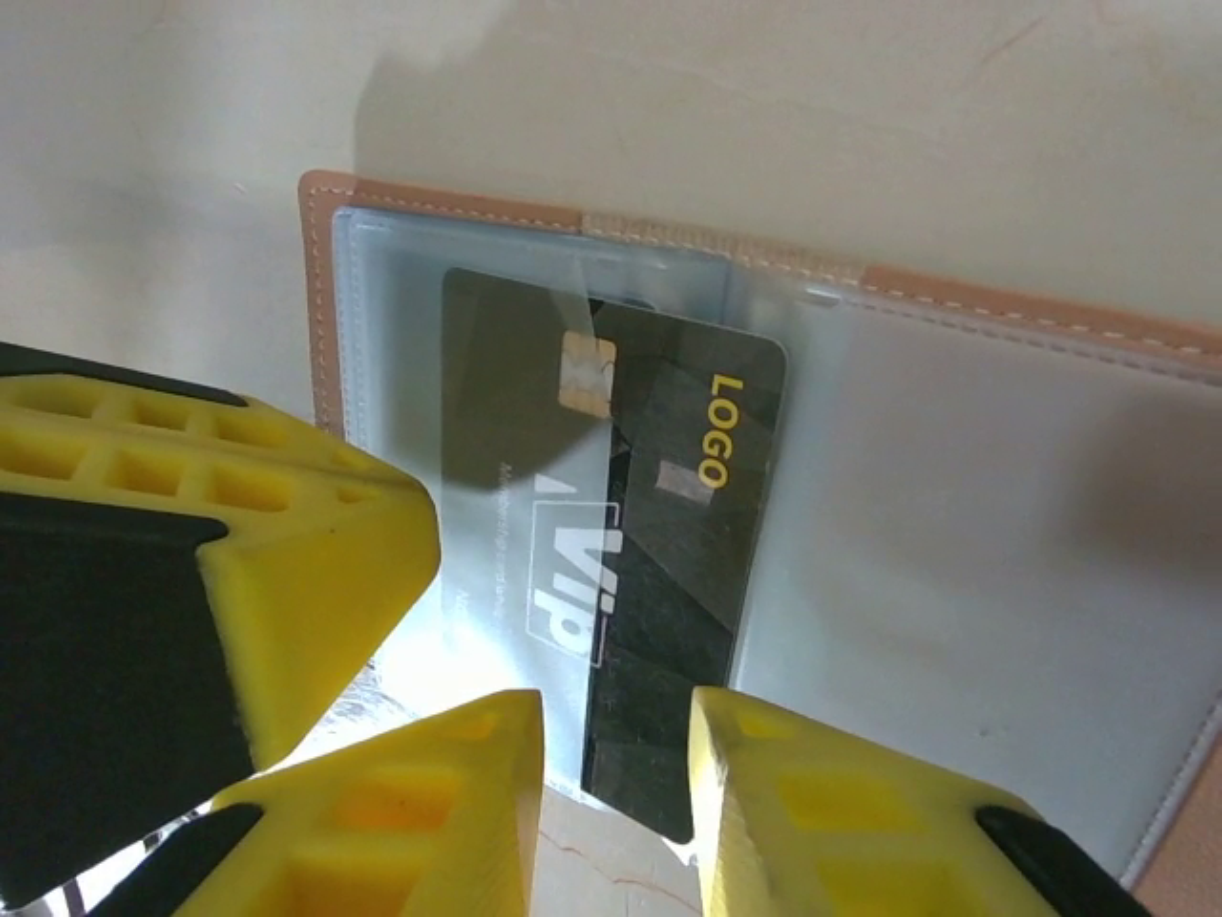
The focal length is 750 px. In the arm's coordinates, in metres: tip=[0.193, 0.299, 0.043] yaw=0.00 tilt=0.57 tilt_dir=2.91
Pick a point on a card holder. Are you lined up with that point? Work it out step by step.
Card holder: pixel (986, 587)
Spot straight below the gripper: (706, 632)
Error right in the image ≈ 0.036 m
Error up in the image ≈ 0.017 m
Image right, in the arm's axes = (cos(yaw), sin(yaw)) = (cos(0.00), sin(0.00)) = (1.000, 0.000)
Image up, in the arm's axes = (-sin(yaw), cos(yaw)) = (0.000, 1.000)
Move = error right × image right + error up × image up = 0.036 × (1.000, 0.000) + 0.017 × (0.000, 1.000) = (0.036, 0.017) m
Goal = tip + move = (0.193, 0.299) + (0.036, 0.017) = (0.229, 0.316) m
Distance to move = √(0.036² + 0.017²) = 0.040 m
Lined up (within 0.02 m)? 0.040 ≥ 0.02, so no
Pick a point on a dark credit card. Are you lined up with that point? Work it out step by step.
Dark credit card: pixel (690, 390)
Spot straight below the gripper: (706, 632)
Error right in the image ≈ -0.004 m
Error up in the image ≈ 0.037 m
Image right, in the arm's axes = (cos(yaw), sin(yaw)) = (cos(0.00), sin(0.00)) = (1.000, 0.000)
Image up, in the arm's axes = (-sin(yaw), cos(yaw)) = (0.000, 1.000)
Move = error right × image right + error up × image up = -0.004 × (1.000, 0.000) + 0.037 × (0.000, 1.000) = (-0.004, 0.037) m
Goal = tip + move = (0.193, 0.299) + (-0.004, 0.037) = (0.189, 0.336) m
Distance to move = √((-0.004)² + 0.037²) = 0.037 m
Lined up (within 0.02 m)? 0.037 ≥ 0.02, so no
